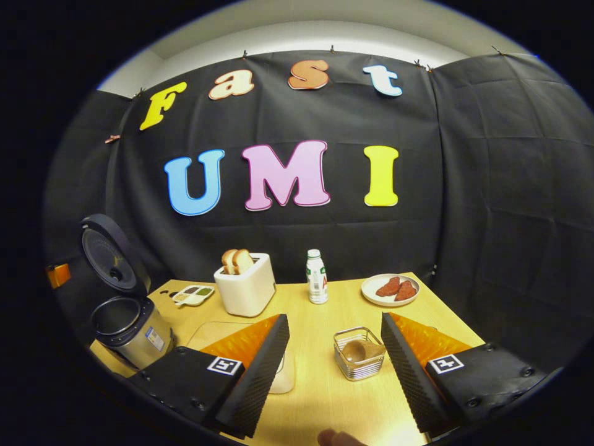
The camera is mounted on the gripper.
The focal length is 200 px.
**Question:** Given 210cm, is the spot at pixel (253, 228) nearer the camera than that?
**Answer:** yes

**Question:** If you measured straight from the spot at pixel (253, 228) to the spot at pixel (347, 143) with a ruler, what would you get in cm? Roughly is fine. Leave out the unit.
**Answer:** 59

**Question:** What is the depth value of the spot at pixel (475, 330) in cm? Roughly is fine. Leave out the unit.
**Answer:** 51

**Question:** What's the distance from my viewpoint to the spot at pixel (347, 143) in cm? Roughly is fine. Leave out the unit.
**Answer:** 80

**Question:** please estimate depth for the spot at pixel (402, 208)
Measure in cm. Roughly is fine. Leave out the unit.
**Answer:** 83

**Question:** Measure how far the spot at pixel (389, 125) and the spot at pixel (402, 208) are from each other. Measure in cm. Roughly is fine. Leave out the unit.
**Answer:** 48

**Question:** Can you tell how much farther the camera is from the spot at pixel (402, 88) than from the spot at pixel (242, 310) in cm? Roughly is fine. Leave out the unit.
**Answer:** 20

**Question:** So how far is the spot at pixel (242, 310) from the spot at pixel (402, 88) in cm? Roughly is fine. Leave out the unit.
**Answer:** 138

